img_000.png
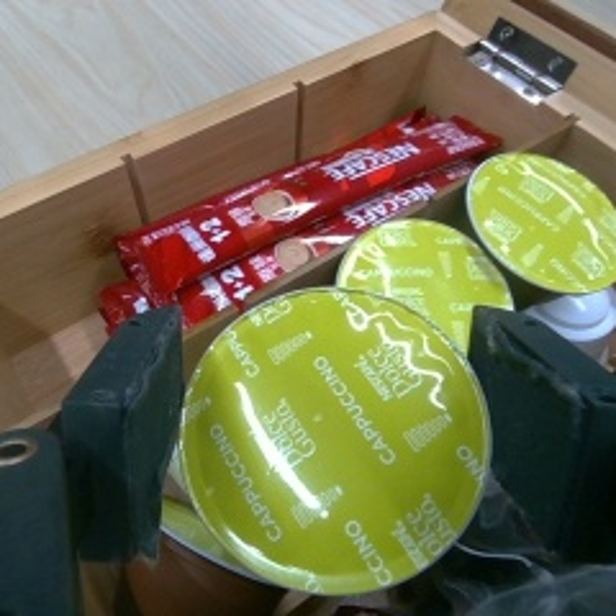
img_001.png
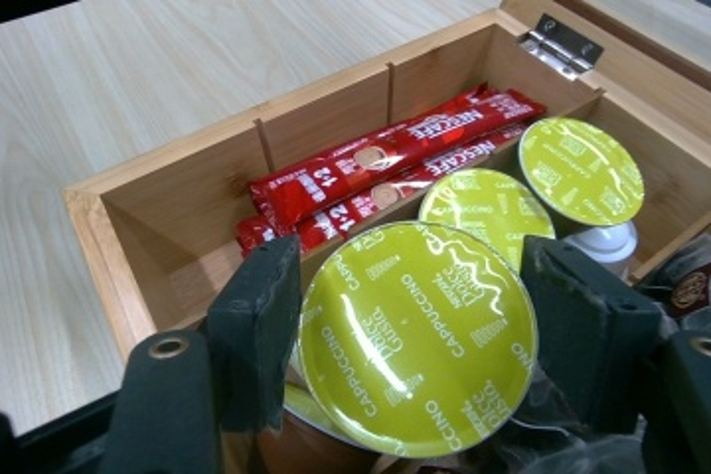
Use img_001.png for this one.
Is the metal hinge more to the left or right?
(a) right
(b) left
(a) right
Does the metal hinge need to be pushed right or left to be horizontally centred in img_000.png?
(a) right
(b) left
(b) left
